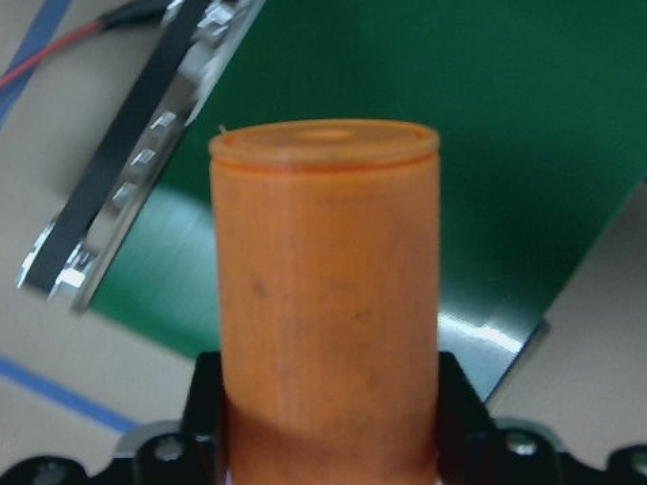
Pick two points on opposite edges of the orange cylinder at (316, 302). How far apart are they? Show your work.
Actual span ~ 4.6 cm
Edges: (220, 302), (437, 302)
Apparent span = 437 - 220 = 217 px
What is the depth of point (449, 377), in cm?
13.9
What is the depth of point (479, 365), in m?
0.234
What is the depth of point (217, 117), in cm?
21.1
